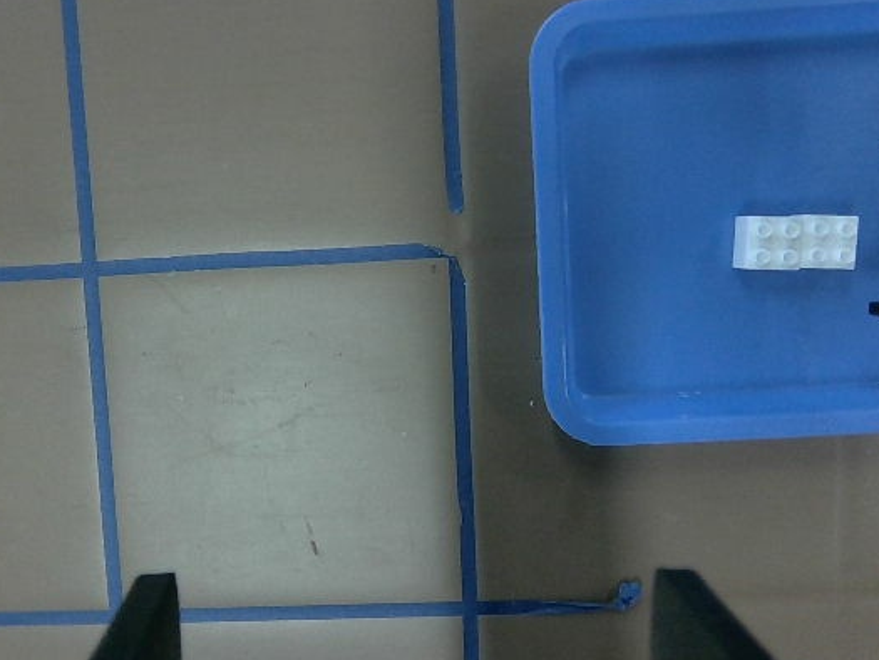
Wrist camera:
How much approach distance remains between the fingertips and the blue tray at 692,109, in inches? Roughly 13.3in
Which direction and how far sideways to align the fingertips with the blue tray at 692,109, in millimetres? Right: 195mm
